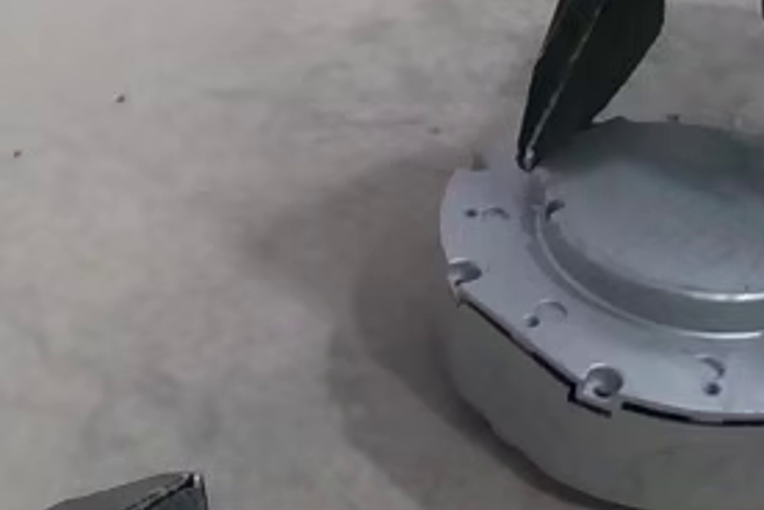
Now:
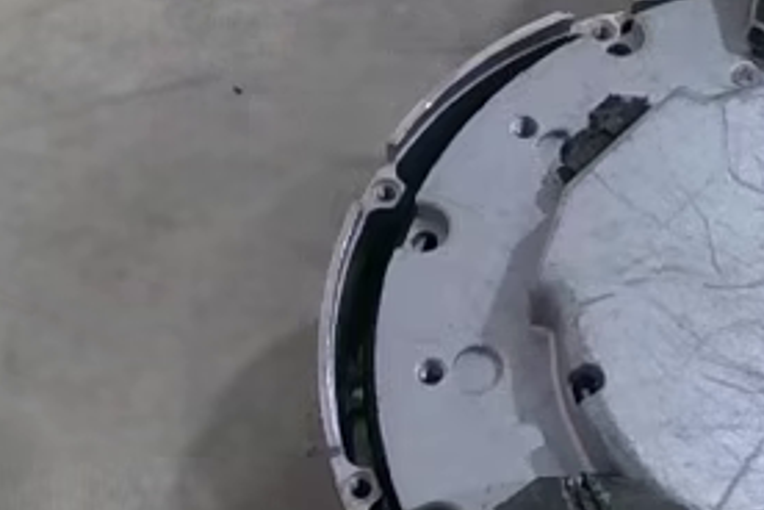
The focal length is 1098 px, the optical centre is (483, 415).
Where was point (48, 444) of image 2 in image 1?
[282, 289]
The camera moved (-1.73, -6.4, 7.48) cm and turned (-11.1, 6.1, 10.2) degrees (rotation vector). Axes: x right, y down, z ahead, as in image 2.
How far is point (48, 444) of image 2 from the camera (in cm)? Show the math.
Same point in image 1: (282, 289)
Lens distortion: small
With the camera's turn undone = (282, 289) rotated by (11.1, -6.1, -10.2) degrees = (108, 112)
Shift in y = 112 - 444 = -332 px
Pixels from centre = 112 - 415 = -303 px
Depth = (focal length · move down - pixels from centre · move ahead) / shift = (1098 · (-6.4) - (-303) · 7.48) / (-332) = (-7027.2 - (-2266.44)) / (-332) = -4760.76 / (-332) = 14.3 cm
